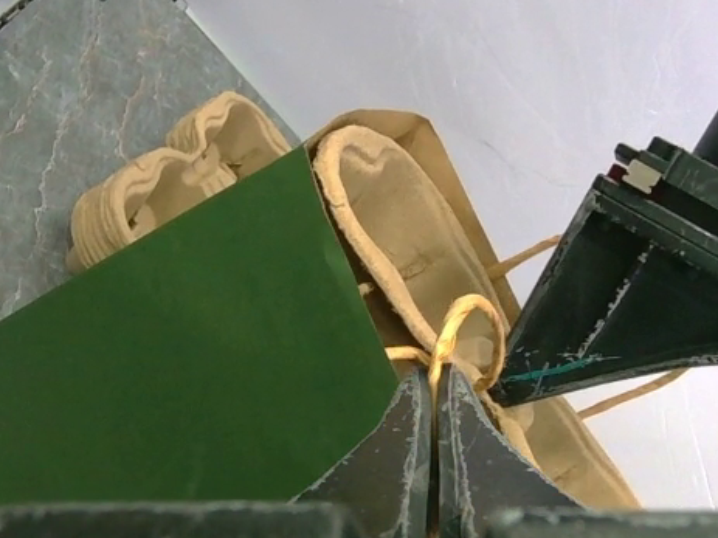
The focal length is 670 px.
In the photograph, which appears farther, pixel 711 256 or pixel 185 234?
pixel 185 234

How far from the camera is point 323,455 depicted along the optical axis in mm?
206

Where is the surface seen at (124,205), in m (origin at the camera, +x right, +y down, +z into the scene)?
(-0.133, -0.036, 0.410)

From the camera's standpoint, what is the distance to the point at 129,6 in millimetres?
603

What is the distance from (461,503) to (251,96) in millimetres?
673

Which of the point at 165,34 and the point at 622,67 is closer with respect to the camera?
the point at 165,34

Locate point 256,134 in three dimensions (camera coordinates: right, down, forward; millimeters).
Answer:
(-79, -107, 559)

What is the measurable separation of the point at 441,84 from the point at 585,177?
21.7 cm

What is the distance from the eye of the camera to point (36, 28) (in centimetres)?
50.9

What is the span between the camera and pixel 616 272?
204 millimetres

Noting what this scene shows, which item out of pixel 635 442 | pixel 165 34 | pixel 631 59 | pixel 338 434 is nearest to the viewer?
pixel 338 434

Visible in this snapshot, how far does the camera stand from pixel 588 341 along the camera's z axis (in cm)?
21.1

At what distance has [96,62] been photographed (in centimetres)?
54.3

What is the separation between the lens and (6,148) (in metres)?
0.45

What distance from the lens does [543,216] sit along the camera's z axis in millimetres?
862

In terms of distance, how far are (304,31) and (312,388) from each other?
617 mm

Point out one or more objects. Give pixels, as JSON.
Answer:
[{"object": "tan twisted-paper handle", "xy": [464, 331]}]
